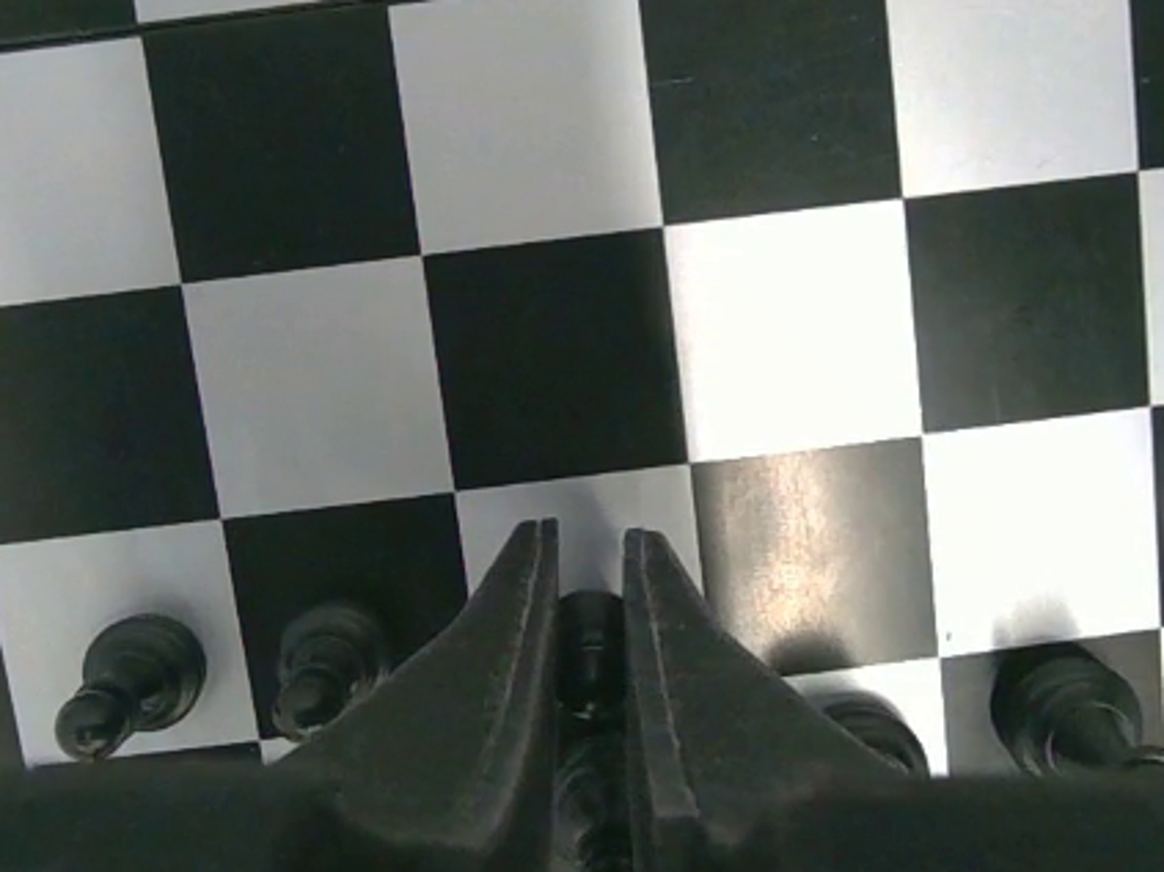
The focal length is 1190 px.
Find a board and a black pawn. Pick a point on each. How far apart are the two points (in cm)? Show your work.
Board: at (994, 171), depth ~ 15.5 cm
Black pawn: at (144, 658), depth ~ 15.4 cm
Gap across the image ~ 12.8 cm
Depth gap = 15.5 - 15.4 = 0.1 cm
Distance = sqrt(gap across the image**2 + depth gap**2) = sqrt(12.8**2 + 0.1**2) = 12.8 cm
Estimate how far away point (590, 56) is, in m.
0.151
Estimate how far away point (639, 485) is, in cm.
15.9
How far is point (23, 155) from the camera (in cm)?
15.1
